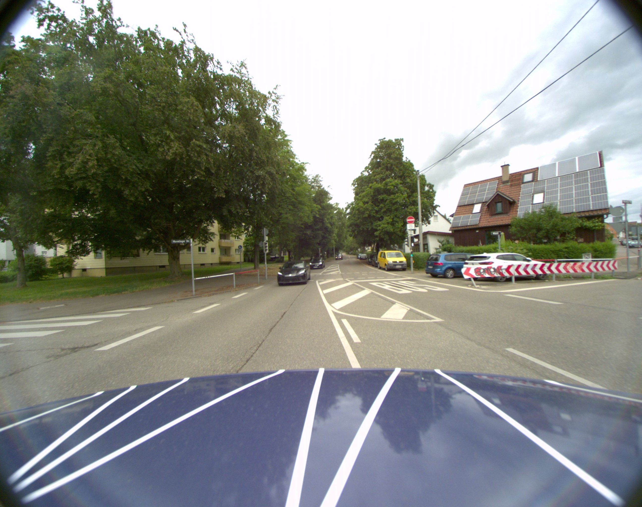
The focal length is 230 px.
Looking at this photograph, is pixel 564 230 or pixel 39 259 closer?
pixel 564 230

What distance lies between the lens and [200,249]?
116 feet

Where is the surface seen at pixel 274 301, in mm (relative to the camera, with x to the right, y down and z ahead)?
(-1984, 1877, 9376)

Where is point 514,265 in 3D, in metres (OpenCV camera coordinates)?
(9.91, 0.50, 11.62)

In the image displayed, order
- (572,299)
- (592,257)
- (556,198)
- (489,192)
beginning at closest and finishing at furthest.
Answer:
(572,299)
(592,257)
(556,198)
(489,192)

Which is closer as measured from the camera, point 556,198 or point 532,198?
point 556,198

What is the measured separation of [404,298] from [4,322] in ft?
49.0

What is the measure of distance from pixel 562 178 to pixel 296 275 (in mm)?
24494

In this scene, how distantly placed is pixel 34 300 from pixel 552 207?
33.1m

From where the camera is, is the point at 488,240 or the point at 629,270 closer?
the point at 629,270

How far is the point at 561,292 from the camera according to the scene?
862cm

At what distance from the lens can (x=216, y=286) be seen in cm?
1562

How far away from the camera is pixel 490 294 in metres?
8.88

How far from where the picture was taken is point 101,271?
22.9 metres

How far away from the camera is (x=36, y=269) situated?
807 inches

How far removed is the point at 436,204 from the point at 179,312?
34206 millimetres

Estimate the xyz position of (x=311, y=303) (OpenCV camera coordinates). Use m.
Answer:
(-0.40, 1.83, 8.77)

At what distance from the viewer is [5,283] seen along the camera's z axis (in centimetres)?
1969

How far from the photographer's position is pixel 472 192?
25067 millimetres

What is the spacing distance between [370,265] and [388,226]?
6414 millimetres

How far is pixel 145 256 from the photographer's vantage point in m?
26.2

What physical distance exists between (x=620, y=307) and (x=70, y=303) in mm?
21517

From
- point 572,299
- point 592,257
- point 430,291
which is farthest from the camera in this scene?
point 592,257
